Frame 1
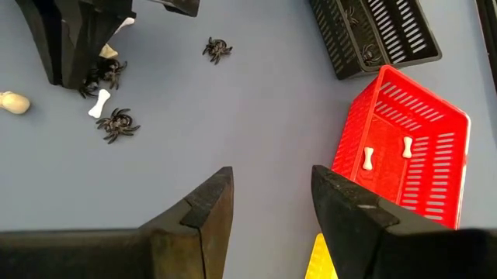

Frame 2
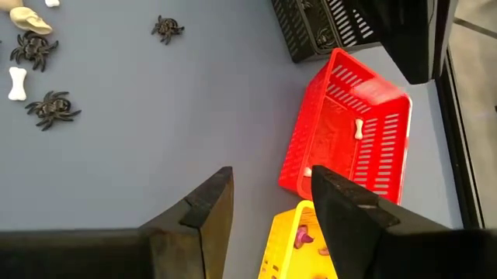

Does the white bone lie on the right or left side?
Left
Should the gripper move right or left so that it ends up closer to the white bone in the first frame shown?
Left
